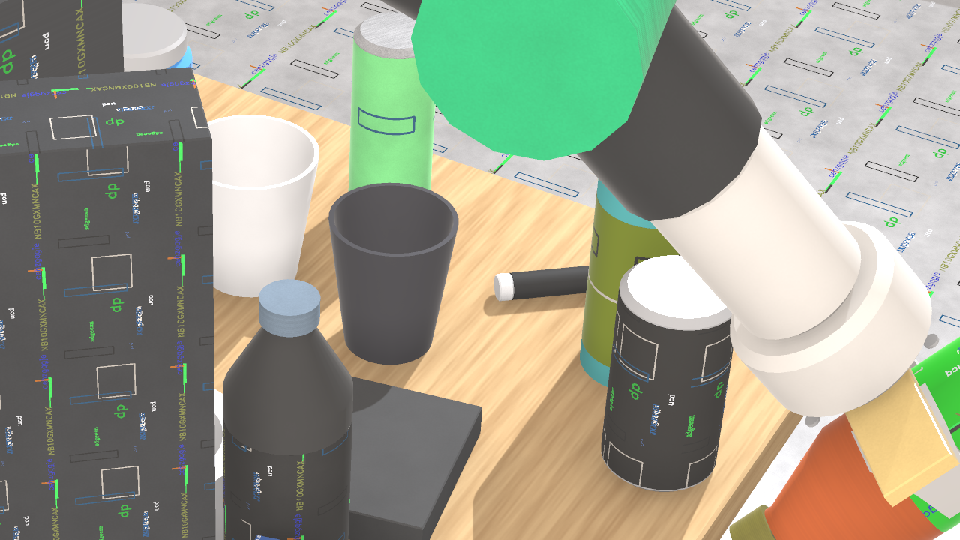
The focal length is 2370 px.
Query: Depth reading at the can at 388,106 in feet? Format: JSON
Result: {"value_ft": 4.8}
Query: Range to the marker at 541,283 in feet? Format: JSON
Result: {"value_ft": 4.8}
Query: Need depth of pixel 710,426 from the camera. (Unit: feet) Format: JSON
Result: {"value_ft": 4.3}
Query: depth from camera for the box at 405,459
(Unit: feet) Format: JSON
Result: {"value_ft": 4.3}
